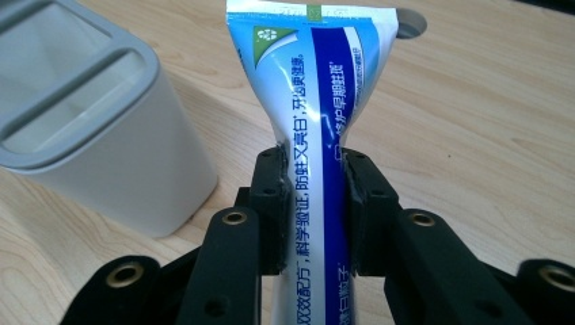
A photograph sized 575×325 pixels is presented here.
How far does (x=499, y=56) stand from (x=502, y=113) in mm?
67

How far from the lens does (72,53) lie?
0.189m

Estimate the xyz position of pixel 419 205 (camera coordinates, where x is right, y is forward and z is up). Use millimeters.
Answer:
(93, 206, -30)

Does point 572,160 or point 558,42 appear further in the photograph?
point 558,42

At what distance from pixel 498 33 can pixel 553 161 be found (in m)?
0.142

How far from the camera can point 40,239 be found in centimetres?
21.7

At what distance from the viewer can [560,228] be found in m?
0.191

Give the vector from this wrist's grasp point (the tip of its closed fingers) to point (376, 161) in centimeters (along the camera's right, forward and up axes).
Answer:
(5.9, 11.2, 0.7)

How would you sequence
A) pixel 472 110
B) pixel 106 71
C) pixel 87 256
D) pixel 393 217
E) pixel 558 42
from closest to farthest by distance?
pixel 393 217, pixel 106 71, pixel 87 256, pixel 472 110, pixel 558 42

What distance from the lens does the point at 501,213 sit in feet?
0.652

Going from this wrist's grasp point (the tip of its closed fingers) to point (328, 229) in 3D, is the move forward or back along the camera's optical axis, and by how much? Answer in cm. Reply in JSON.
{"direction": "back", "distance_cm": 3.6}

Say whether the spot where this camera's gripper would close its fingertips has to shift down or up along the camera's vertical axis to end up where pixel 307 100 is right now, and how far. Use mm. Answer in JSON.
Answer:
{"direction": "up", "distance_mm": 23}

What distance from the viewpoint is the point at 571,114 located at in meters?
0.231

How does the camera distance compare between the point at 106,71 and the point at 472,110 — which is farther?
the point at 472,110

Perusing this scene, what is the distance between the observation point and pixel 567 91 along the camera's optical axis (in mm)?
242

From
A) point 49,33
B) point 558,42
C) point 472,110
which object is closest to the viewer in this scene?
point 49,33

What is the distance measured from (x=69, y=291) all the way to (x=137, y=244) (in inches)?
2.00

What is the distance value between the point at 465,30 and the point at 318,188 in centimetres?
30.0

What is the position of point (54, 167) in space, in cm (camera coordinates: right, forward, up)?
(-8.8, 11.1, -0.2)

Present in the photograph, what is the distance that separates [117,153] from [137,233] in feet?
0.350

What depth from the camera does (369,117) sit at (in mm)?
245

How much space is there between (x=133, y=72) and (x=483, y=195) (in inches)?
9.12

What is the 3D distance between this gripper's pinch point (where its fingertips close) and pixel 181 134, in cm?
8.4

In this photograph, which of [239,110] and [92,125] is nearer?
[92,125]

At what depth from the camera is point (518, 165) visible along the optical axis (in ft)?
0.702

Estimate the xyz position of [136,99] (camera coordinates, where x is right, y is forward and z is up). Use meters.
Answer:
(-0.062, 0.121, 0.026)

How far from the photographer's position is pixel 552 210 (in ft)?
0.645
